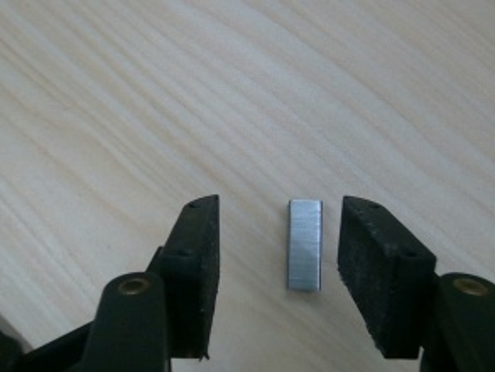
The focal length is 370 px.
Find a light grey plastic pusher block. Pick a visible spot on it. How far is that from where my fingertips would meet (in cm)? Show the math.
Where the fingertips would meet: at (278, 224), depth ≈ 11.2 cm
Light grey plastic pusher block: at (306, 208), depth ≈ 14.1 cm
Forward = object depth - fingertip depth = 14.1 - 11.2 = 2.9 cm
Right of the fingertips ≈ 1.3 cm
Down from the fingertips ≈ -0.4 cm
Straight-line distance = sqrt(forward^2 + right^2 + down^2) = sqrt(2.9^2 + 1.3^2 + (-0.4)^2) = 3.2 cm
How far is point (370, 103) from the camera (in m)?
0.158
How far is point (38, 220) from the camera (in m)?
0.155
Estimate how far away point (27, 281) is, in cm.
15.1
